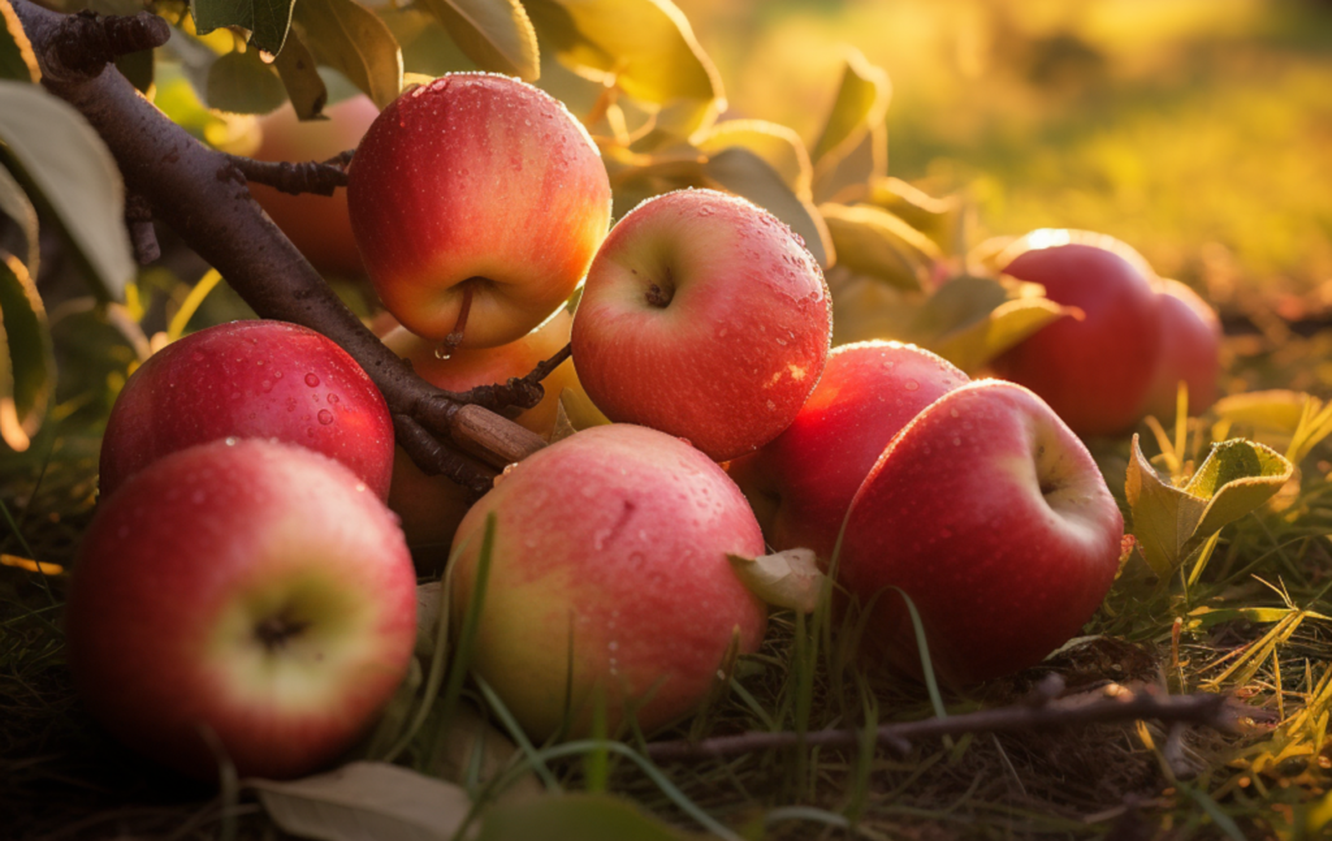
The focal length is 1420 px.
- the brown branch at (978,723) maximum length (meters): 0.134
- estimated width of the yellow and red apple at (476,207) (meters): 0.073
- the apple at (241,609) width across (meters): 0.078
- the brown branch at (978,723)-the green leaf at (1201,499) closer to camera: brown branch
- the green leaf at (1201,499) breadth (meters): 0.036
